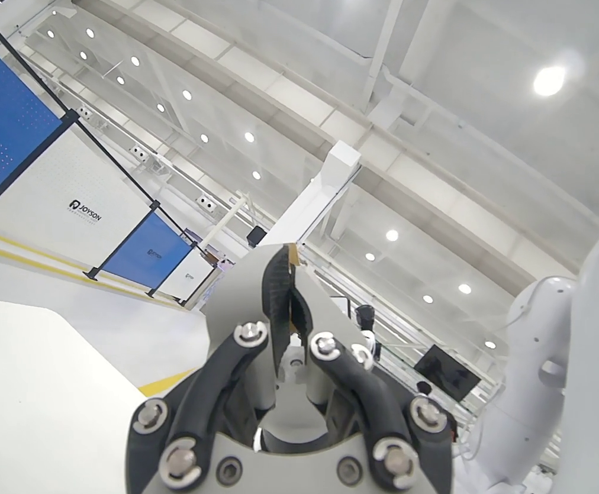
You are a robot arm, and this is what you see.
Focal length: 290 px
How far away from the viewer does the spot at (x=521, y=348) sit? No need to be exact. Answer: around 15 in
How far away from the viewer does the spot at (x=118, y=470) sit? No need to be exact. Answer: around 14 in
How far away from the viewer does the spot at (x=91, y=323) sit? No need to be exact. Answer: around 85 in
How far away from the viewer does the spot at (x=87, y=441) sit? No need to be exact. Answer: around 14 in
How far away from the viewer does the spot at (x=131, y=233) sit? No need to be exact. Answer: around 132 in
